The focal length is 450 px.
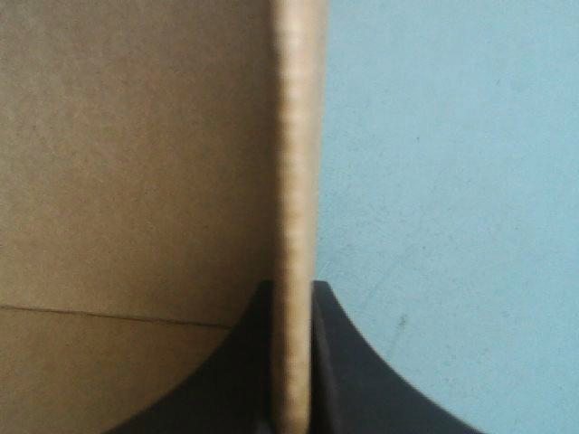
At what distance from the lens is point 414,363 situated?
341 millimetres

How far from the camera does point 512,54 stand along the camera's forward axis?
0.385 m

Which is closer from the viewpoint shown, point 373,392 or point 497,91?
point 373,392

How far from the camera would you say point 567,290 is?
360 millimetres

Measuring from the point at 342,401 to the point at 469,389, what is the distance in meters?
0.323

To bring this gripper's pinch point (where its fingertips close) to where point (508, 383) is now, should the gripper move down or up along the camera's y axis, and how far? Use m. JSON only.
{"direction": "down", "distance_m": 0.112}

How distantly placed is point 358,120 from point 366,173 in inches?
1.72

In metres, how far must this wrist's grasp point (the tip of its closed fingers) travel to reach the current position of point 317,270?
0.224

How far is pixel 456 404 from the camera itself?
339mm

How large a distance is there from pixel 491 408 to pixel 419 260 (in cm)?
12.1

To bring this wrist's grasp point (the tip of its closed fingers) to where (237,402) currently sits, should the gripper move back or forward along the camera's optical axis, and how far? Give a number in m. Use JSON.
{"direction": "back", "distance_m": 0.056}

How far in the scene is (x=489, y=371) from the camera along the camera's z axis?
1.132 feet

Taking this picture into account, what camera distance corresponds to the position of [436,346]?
0.345 metres

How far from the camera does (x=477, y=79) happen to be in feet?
1.243

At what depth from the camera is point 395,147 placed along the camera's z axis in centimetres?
36.4

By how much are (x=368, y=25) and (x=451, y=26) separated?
72 mm

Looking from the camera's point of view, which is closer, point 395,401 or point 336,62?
point 395,401

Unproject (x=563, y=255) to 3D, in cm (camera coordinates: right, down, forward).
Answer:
(22.2, 4.8, 36.4)

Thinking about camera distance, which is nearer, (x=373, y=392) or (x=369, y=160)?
(x=373, y=392)

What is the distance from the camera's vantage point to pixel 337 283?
345mm

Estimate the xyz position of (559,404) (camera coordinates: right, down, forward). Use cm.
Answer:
(20.8, 16.1, 34.6)

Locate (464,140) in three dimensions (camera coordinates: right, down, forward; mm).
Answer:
(145, -46, 370)

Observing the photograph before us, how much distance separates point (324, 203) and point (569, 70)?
9.63 inches

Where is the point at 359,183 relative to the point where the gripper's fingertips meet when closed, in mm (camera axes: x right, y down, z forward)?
(56, -42, 235)

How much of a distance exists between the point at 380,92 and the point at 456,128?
0.070 metres
